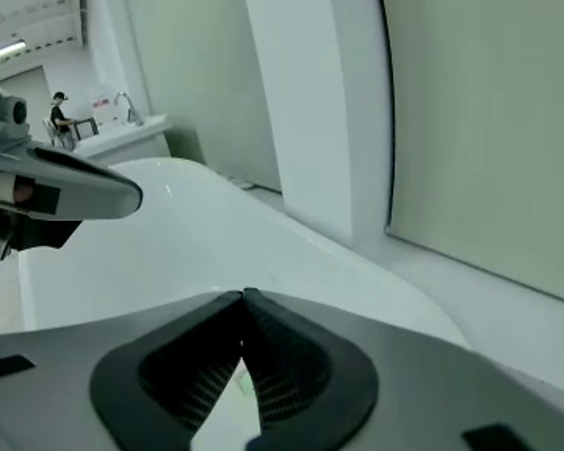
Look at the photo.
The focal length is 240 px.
**Question:** closer one? the point at column 36, row 288 / the point at column 310, row 32
[A] the point at column 310, row 32 [B] the point at column 36, row 288
**Answer:** [A] the point at column 310, row 32

**Question:** closer one? the point at column 107, row 97 / the point at column 433, row 171
[A] the point at column 433, row 171 [B] the point at column 107, row 97
**Answer:** [A] the point at column 433, row 171

**Question:** closer one? the point at column 390, row 101 / the point at column 376, row 43
[A] the point at column 376, row 43 [B] the point at column 390, row 101
**Answer:** [A] the point at column 376, row 43

**Question:** Between the point at column 107, row 97 and the point at column 310, row 32, what's the distance?
[A] 259 cm [B] 141 cm [C] 77 cm
**Answer:** [A] 259 cm

**Question:** Tell me how far into the scene the point at column 157, row 260 sits, measured from the camera.
[A] 45 cm [B] 350 cm [C] 176 cm [D] 89 cm
**Answer:** [D] 89 cm

**Question:** Give an estimate of the distance between the point at column 390, row 101 and the point at column 433, row 171.
[A] 18 cm [B] 11 cm
**Answer:** [A] 18 cm

